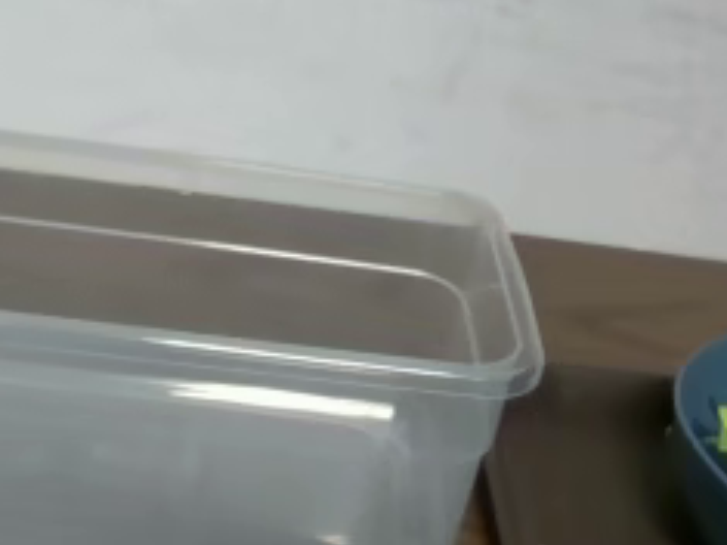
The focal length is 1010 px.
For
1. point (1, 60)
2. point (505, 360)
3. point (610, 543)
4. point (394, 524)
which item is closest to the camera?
point (505, 360)

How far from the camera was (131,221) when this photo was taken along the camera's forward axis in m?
0.39

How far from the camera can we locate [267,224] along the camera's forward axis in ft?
1.25

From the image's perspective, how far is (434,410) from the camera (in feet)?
0.89

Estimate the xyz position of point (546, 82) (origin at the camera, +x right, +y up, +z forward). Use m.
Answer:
(0.103, 0.107, 0.587)

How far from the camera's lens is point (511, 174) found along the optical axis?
2.003 feet

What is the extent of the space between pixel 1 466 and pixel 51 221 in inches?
5.18

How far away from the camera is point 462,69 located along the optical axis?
582 millimetres

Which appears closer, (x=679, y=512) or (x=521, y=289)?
(x=521, y=289)

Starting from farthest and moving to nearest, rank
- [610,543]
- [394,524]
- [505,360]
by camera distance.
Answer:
[610,543] → [394,524] → [505,360]

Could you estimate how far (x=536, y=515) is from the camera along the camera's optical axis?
0.38 m

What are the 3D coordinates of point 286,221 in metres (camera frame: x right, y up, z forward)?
(-0.029, 0.018, 0.379)

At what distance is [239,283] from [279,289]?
16 mm

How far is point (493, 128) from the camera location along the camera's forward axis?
59.8cm

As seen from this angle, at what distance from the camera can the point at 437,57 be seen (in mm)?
579

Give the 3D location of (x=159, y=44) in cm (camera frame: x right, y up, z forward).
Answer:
(-11.3, 12.5, 57.1)

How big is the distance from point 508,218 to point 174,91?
0.694ft

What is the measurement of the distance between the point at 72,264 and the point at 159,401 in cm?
14.7

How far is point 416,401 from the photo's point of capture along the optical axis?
0.27 m

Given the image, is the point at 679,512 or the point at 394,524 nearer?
the point at 394,524

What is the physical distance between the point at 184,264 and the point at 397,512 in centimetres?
14.8

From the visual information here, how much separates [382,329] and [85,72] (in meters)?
0.28

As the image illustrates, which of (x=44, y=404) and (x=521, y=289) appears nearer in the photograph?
(x=44, y=404)
